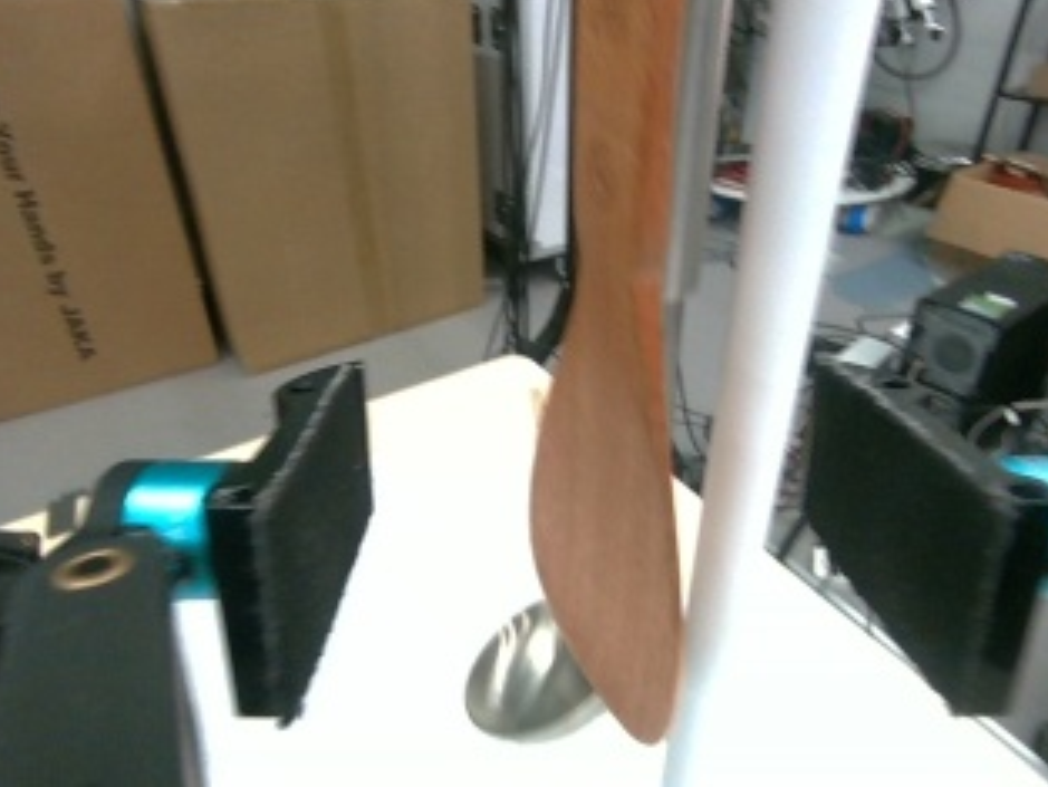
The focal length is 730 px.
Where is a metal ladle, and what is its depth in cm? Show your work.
Position in the image: (530, 694)
Edge pixels: (494, 638), (552, 739)
Size in the image = √((552 − 494)² + (739 − 638)²) = 116 px
Physical size ≈ 4.4 cm
Distance from the camera = focal length × physical size ÷ size in the image = 730 × 4.4 ÷ 116 = 27.7 cm
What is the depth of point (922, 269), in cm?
245.8
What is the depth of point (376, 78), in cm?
176.0
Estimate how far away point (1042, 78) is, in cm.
252.7
